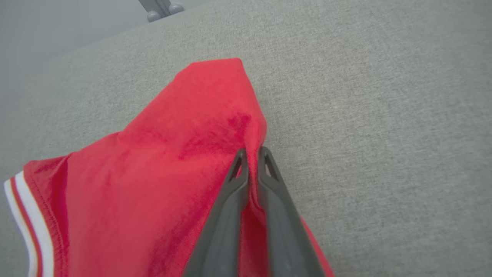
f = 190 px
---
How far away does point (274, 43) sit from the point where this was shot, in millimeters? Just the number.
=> 192
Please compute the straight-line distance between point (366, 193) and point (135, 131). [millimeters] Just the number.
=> 178
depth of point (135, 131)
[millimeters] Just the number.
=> 153
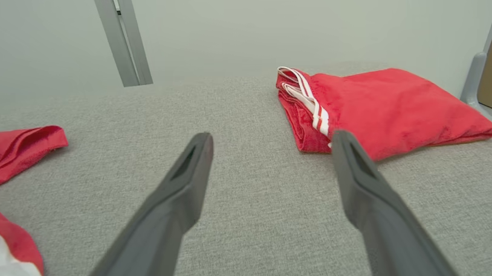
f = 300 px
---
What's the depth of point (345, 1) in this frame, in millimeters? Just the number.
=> 703
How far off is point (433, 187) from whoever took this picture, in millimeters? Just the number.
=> 253
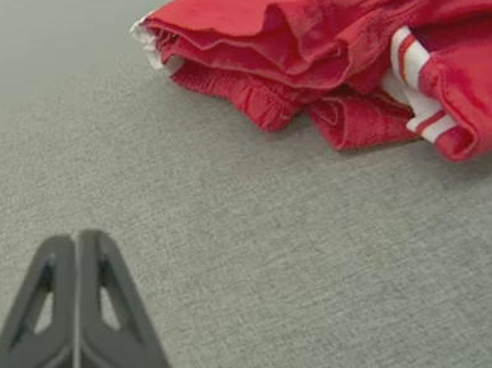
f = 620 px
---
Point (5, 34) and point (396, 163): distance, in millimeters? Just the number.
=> 571
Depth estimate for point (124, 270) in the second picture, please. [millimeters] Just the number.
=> 65
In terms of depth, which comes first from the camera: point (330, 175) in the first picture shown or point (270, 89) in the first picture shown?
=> point (330, 175) in the first picture shown
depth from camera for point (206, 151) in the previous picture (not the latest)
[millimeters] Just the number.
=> 103
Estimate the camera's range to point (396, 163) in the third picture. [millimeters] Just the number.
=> 277
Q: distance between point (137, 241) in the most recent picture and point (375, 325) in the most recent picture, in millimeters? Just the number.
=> 102
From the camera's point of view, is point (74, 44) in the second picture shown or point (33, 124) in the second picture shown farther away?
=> point (74, 44) in the second picture shown
